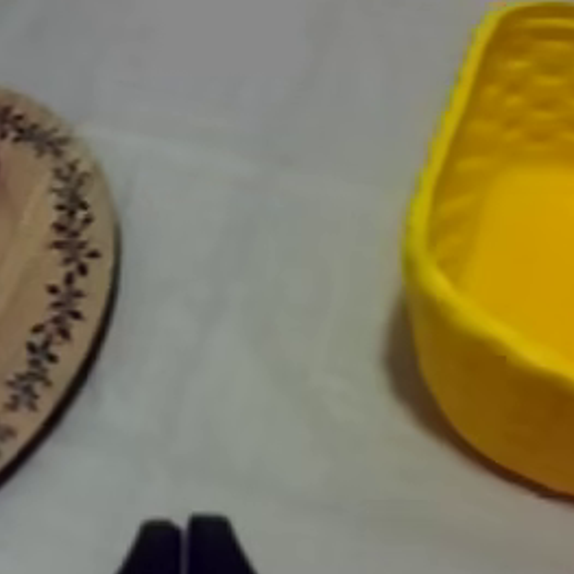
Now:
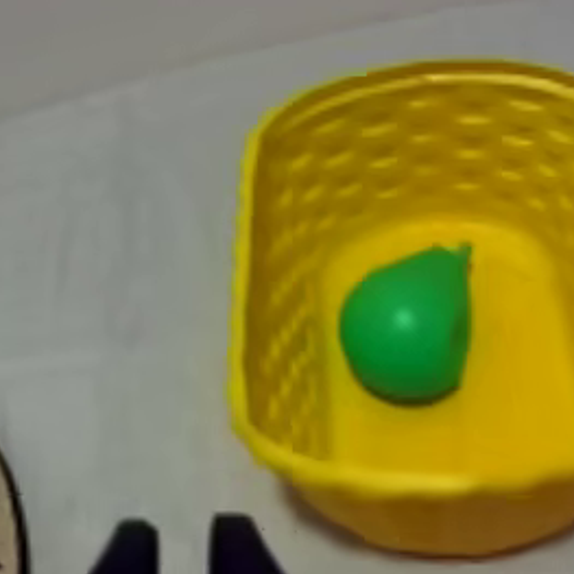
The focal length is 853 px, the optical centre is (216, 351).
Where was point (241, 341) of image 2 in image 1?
[433, 178]
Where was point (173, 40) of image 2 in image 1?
out of view
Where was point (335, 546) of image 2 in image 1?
[416, 427]
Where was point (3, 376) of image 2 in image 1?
[143, 150]
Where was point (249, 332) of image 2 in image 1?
[438, 178]
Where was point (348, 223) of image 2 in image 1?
[528, 145]
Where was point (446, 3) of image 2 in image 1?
out of view
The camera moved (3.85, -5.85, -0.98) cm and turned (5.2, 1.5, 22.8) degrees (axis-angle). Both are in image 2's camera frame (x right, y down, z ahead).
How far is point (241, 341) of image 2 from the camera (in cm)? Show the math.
Same point in image 1: (433, 178)
Lens distortion: too large to triangulate
Depth by eye ≈ 32.6 cm
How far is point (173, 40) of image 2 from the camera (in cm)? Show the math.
Same point in image 1: out of view, so can't triangulate
Depth by eye ≈ 59.4 cm
